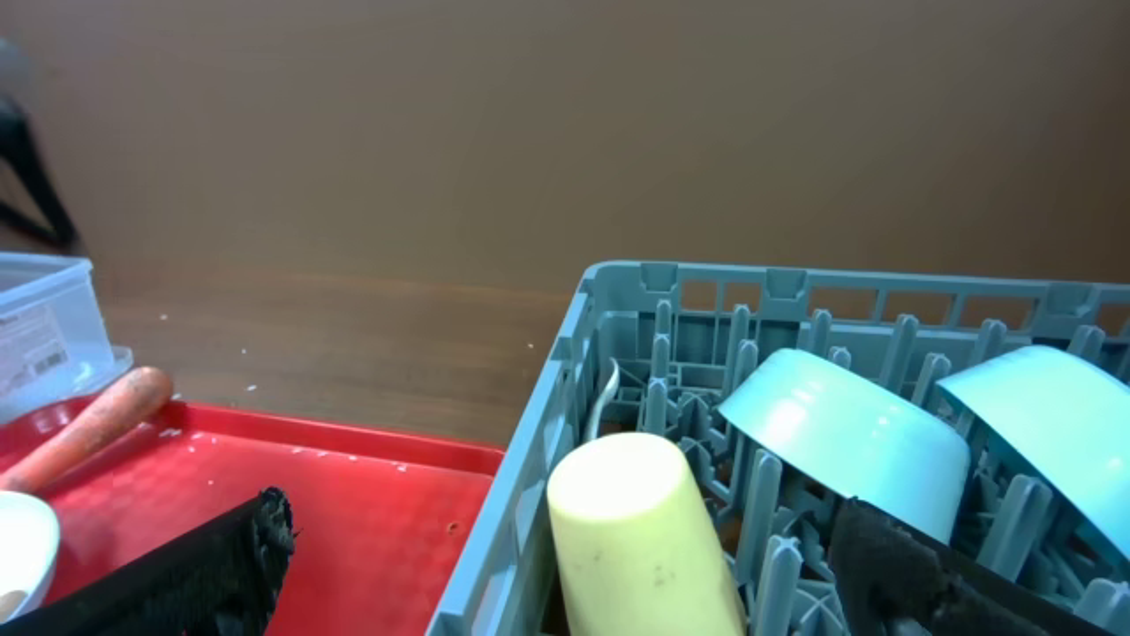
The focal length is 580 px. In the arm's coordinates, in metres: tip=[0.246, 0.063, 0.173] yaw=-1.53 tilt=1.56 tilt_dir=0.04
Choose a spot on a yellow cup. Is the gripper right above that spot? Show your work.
Yellow cup: pixel (641, 562)
Where the gripper would land: below the picture
Offset right in the picture ≈ 0.028 m
Offset up in the picture ≈ 0.077 m
Picture right, in the arm's axes = (cos(yaw), sin(yaw)) = (cos(-1.53), sin(-1.53)) = (0.041, -0.999)
Picture up, in the arm's axes = (-sin(yaw), cos(yaw)) = (0.999, 0.041)
Move = offset right * picture right + offset up * picture up = 0.028 * (0.041, -0.999) + 0.077 * (0.999, 0.041) = (0.078, -0.025) m
Target = tip + move = (0.246, 0.063) + (0.078, -0.025) = (0.324, 0.038) m
Length of the move = sqrt(0.078^2 + (-0.025)^2) = 0.082 m
Lined up (within 0.02 m)? 0.082 >= 0.02, so no
